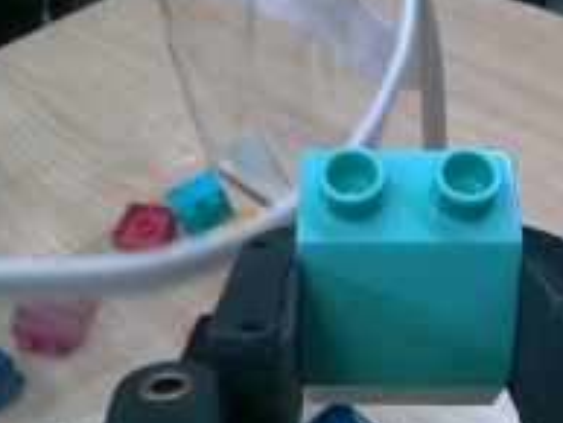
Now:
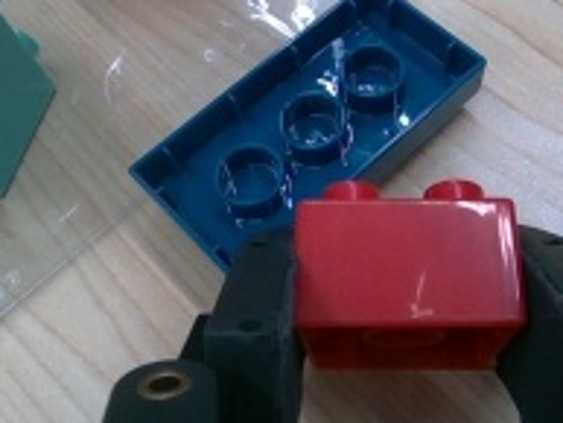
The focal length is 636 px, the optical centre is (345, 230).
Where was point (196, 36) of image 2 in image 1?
hidden
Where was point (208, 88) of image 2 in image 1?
out of view
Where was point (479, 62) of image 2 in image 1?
out of view
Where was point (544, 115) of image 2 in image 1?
out of view
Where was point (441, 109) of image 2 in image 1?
out of view
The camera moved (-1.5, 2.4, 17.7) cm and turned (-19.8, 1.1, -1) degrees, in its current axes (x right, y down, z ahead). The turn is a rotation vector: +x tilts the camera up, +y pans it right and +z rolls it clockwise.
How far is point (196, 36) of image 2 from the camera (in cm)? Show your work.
Same point in image 1: hidden, so can't triangulate
Depth ≈ 14.5 cm
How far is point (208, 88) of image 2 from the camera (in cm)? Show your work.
Same point in image 1: out of view, so can't triangulate
Depth ≈ 13.9 cm
